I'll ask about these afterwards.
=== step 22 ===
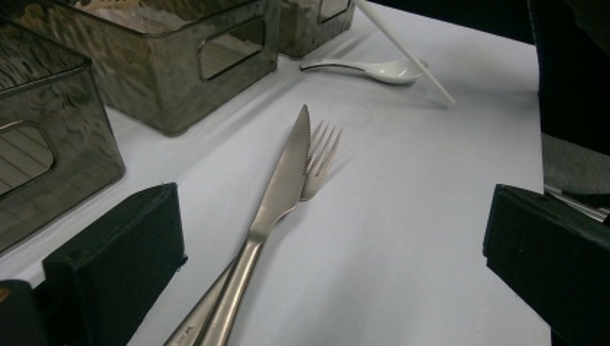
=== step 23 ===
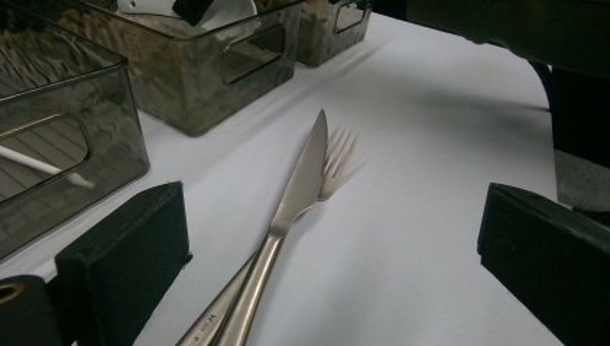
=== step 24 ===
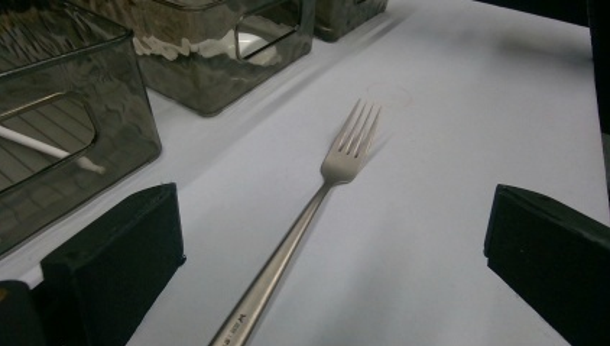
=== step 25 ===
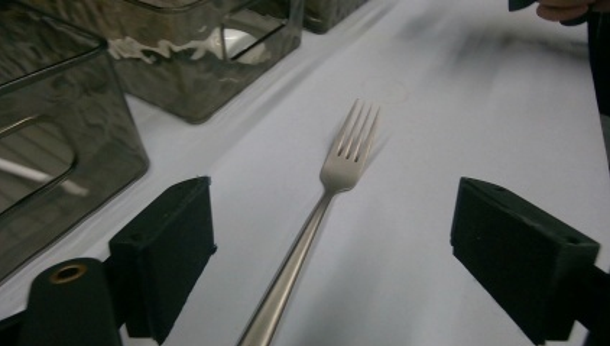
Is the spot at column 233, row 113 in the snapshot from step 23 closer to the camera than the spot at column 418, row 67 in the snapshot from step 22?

Yes

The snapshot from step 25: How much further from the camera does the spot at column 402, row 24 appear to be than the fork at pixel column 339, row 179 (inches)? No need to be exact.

6

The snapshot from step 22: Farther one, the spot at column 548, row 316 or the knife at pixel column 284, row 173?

knife at pixel column 284, row 173

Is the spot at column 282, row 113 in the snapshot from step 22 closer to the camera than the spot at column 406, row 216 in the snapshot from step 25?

No

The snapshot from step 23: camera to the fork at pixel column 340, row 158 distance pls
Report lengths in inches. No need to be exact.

10

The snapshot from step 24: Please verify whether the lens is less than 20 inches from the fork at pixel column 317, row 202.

Yes

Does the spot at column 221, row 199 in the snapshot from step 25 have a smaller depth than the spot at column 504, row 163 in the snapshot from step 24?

Yes

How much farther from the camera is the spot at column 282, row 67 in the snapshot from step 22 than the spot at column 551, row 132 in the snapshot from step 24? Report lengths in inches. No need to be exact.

3

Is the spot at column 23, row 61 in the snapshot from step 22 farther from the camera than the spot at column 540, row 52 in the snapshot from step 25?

No

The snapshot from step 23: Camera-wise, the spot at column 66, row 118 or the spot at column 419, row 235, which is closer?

spot at column 66, row 118

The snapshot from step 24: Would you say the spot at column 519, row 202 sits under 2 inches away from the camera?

No

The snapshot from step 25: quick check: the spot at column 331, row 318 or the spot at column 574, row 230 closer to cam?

spot at column 574, row 230

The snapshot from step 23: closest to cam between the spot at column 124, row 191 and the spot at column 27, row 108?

spot at column 27, row 108

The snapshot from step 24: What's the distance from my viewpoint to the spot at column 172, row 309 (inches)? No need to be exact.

5

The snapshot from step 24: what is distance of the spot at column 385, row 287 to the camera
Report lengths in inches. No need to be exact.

6

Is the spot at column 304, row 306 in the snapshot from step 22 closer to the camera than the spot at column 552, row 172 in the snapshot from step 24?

Yes

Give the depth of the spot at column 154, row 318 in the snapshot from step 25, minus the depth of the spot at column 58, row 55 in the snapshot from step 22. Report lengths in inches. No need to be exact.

-4

